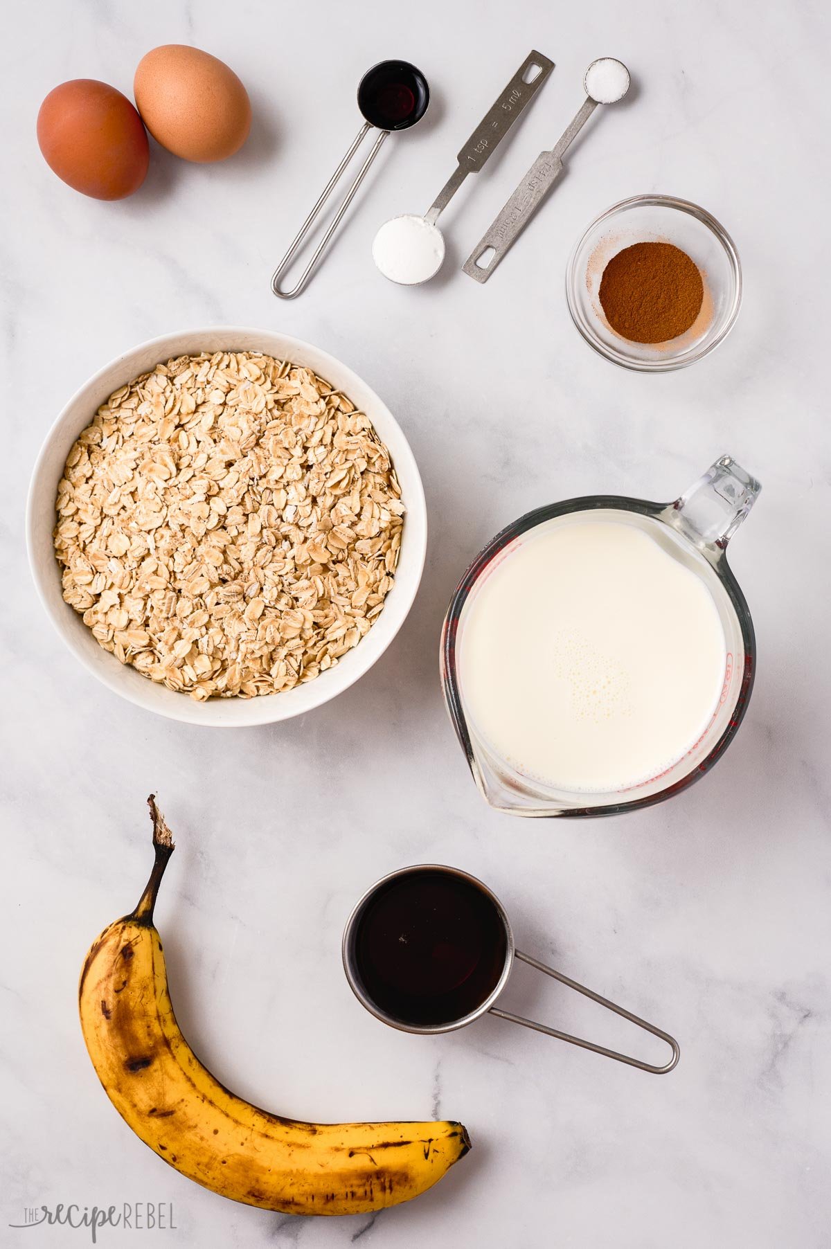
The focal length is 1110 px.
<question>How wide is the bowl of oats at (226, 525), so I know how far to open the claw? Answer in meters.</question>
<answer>My estimate is 0.178 m.</answer>
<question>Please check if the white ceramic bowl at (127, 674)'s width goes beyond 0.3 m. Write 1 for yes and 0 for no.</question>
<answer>0</answer>
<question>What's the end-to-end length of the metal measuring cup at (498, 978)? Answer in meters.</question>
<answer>Best guess, 0.167 m.</answer>
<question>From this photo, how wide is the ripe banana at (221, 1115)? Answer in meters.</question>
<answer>The ripe banana at (221, 1115): about 0.043 m.</answer>
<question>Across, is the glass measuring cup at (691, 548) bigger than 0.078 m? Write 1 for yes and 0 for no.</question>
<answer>1</answer>
